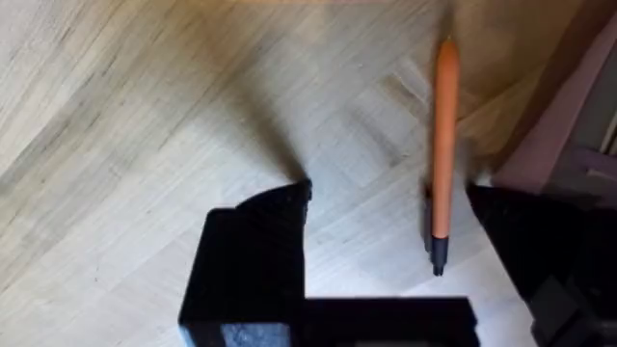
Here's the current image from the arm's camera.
### Who's farther from the camera here, point 372,242 or the orange pen at 443,145?
Point 372,242.

### Does point 273,77 fall at a range of less than 300 millimeters from the camera? Answer yes or no.
Yes.

### In terms of distance to the camera, which is greater: point 231,28 or point 412,204?
Point 412,204.

